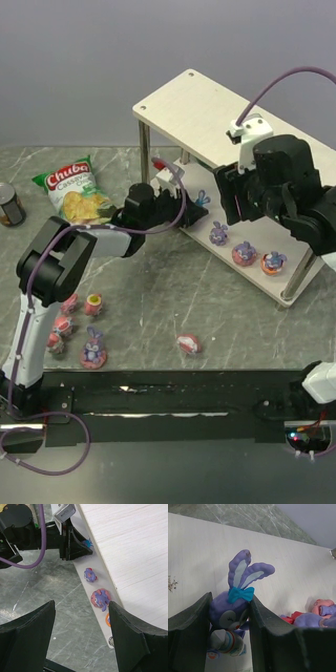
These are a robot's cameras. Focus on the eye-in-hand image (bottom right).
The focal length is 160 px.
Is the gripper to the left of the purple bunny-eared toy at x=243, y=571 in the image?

yep

